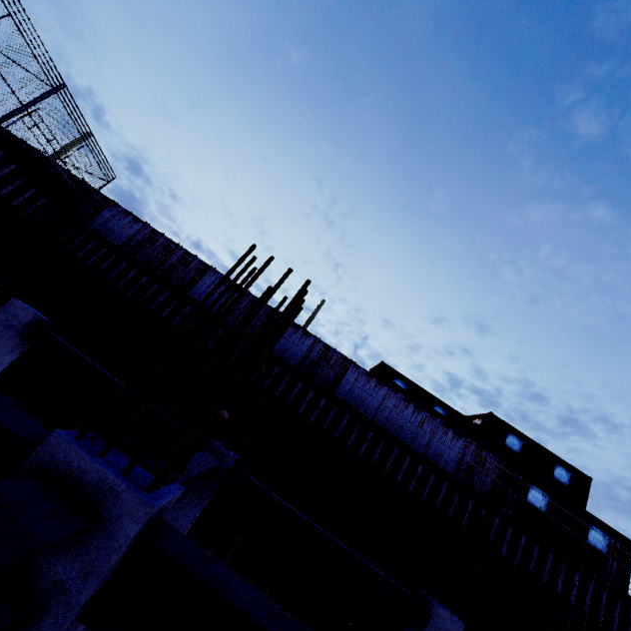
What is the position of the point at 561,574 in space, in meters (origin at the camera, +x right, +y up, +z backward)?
(8.03, -8.46, -10.43)

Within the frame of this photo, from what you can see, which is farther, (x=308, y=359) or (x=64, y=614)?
(x=308, y=359)

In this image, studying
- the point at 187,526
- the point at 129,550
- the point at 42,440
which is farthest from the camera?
the point at 187,526

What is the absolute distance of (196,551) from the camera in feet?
5.62

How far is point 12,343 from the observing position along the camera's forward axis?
6.39 metres

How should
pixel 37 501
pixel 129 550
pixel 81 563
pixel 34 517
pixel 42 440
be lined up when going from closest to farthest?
pixel 34 517 → pixel 37 501 → pixel 81 563 → pixel 129 550 → pixel 42 440

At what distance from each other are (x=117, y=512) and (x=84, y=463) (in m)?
0.27

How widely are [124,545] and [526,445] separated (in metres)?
20.6

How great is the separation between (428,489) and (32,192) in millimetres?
16747

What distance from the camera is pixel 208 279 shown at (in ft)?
49.3

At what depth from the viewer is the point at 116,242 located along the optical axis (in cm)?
1497

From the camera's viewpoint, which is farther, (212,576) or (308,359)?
(308,359)

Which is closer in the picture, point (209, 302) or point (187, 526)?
point (187, 526)

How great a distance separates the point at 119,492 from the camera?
1.46 m

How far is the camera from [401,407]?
14.2 m

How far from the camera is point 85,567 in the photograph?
1.35 m

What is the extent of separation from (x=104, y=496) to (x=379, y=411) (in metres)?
13.5

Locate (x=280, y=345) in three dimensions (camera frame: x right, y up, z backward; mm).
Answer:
(-1595, -1373, -14358)

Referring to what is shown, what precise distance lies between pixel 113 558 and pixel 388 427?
1357cm

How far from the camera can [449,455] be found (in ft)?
45.0

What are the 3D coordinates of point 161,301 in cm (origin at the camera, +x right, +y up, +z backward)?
(-568, 53, -1174)

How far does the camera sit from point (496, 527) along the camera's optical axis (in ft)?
35.0

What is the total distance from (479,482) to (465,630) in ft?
17.0
